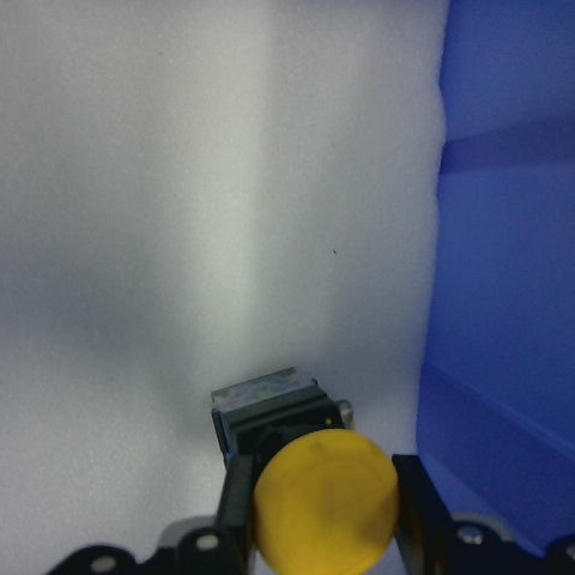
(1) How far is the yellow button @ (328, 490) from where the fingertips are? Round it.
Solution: around 0.03 meters
